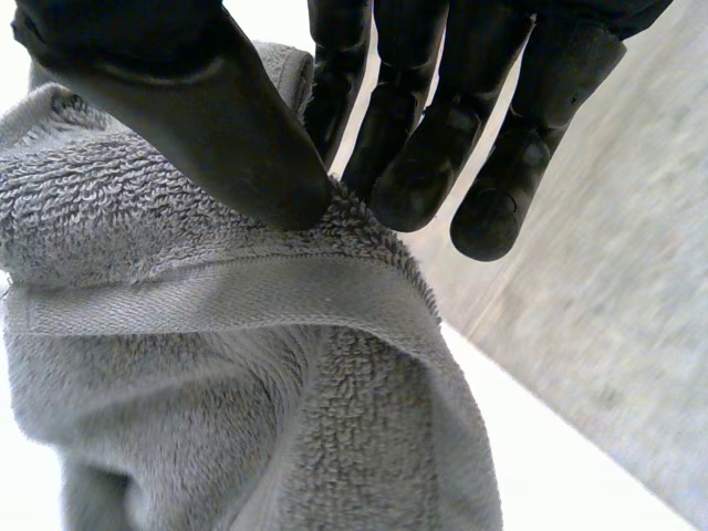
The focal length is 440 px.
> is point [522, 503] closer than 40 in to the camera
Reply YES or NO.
YES.
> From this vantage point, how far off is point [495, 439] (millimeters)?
~541 mm.
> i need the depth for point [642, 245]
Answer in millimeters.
~564 mm.
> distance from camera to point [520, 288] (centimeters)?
~67.2 cm.
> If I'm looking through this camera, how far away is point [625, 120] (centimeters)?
~57.1 cm.
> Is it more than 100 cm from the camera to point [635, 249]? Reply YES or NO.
NO.
